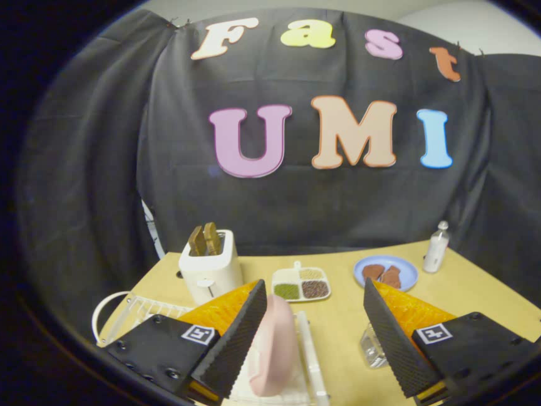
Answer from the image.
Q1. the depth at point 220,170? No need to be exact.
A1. Measured from the camera, point 220,170 is 77 centimeters away.

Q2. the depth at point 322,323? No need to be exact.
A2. Measured from the camera, point 322,323 is 38 centimeters away.

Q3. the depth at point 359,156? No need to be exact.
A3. Measured from the camera, point 359,156 is 74 centimeters away.

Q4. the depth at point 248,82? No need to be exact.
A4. Measured from the camera, point 248,82 is 68 centimeters away.

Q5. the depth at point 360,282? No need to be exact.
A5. Measured from the camera, point 360,282 is 49 centimeters away.

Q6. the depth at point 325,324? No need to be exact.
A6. Measured from the camera, point 325,324 is 38 centimeters away.

